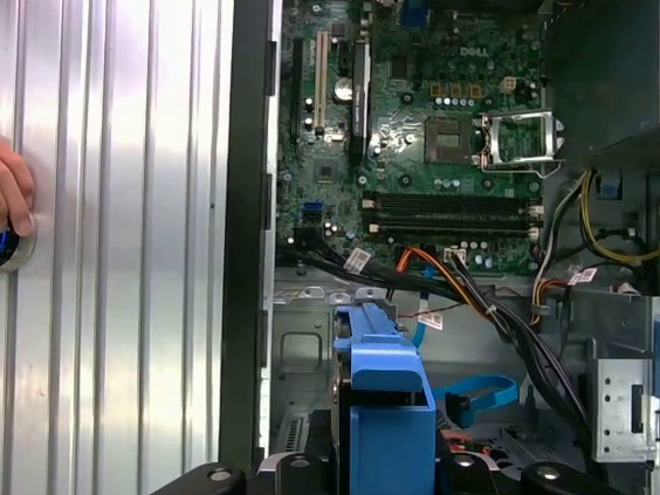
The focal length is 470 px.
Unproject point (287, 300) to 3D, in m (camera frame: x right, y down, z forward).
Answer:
(-0.025, 0.031, 0.270)

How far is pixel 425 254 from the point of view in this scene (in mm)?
376

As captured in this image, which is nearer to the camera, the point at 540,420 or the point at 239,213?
the point at 239,213

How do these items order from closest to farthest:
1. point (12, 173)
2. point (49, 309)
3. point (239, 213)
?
point (239, 213) → point (12, 173) → point (49, 309)

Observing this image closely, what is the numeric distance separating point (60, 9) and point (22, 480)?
0.43m

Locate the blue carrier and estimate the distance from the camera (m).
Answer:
[387,416], 0.114 m

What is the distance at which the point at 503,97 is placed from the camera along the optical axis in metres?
0.42

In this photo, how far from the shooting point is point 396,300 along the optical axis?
367 mm

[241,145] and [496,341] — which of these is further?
[496,341]

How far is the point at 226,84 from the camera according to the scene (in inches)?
17.35

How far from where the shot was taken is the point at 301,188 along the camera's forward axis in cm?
41.3

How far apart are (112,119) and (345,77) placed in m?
0.22

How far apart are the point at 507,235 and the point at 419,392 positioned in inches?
12.75

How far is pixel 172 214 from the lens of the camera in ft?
1.43

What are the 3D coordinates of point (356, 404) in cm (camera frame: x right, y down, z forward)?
(0.7, 4.0, 11.9)

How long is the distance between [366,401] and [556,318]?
0.31m

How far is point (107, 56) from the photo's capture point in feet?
1.45

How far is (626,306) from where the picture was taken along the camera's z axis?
0.960ft
